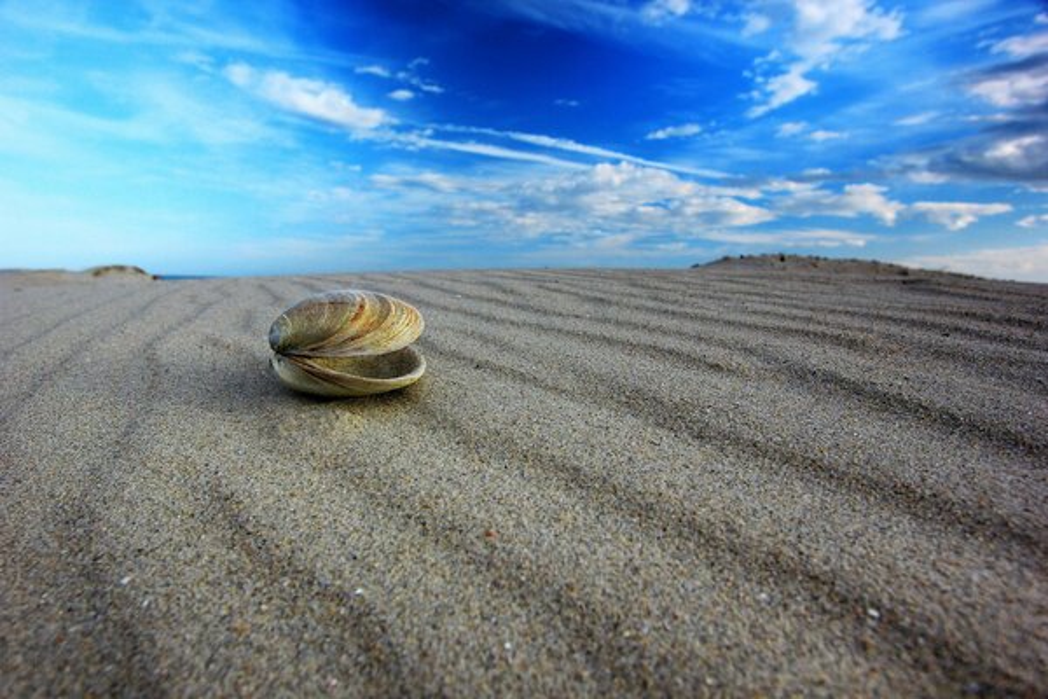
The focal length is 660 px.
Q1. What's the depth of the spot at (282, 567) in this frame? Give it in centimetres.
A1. Its depth is about 21.1 centimetres.

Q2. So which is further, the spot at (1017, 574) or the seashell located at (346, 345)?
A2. The seashell located at (346, 345) is further away.

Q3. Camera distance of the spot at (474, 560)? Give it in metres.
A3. About 0.211 metres.

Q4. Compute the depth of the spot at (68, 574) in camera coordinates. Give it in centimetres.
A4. That's 20.9 centimetres.

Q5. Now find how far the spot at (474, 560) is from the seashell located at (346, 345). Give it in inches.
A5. Just about 4.5 inches.

